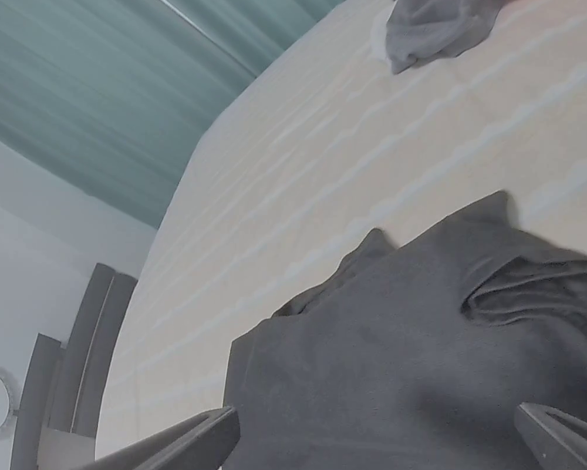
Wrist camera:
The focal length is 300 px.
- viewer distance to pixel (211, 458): 7.7 centimetres
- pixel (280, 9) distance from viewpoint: 129.6 centimetres
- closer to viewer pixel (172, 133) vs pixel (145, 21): pixel (145, 21)
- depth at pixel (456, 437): 10.8 centimetres
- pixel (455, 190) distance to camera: 19.9 centimetres
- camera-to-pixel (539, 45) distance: 19.5 centimetres
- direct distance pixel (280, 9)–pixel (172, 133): 100.6 centimetres
